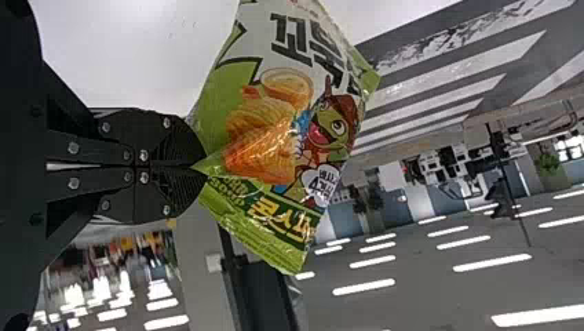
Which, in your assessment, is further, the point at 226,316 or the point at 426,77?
the point at 426,77

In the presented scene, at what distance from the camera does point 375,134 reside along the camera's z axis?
4.894 meters

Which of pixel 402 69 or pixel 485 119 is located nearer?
pixel 402 69

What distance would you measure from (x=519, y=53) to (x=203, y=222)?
11.077ft

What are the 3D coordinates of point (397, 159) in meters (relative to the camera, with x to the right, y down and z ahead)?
(2.543, -0.125, 7.556)

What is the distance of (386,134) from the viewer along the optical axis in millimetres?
5135

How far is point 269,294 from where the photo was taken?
4.911 ft

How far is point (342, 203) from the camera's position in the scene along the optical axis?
14.437 meters

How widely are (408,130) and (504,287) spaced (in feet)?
9.025

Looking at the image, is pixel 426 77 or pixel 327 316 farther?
pixel 327 316

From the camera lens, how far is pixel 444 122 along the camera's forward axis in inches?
211.10

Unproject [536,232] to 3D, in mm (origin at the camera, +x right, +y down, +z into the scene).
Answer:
(5447, 1549, 6734)

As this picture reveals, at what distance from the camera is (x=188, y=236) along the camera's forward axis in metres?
2.407

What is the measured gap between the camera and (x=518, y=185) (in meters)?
12.441

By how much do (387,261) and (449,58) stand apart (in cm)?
630.1

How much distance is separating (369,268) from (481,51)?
605.3 cm

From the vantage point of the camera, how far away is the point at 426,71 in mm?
2752
